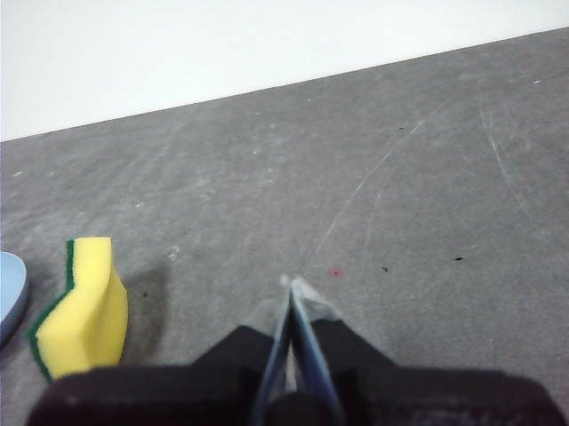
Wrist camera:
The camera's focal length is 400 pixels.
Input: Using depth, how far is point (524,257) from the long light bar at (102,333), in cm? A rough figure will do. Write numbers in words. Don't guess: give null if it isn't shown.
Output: null
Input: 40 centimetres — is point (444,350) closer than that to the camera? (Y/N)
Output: Y
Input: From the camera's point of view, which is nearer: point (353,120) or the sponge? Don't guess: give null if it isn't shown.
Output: the sponge
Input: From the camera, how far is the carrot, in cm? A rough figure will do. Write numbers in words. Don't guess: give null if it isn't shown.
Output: null
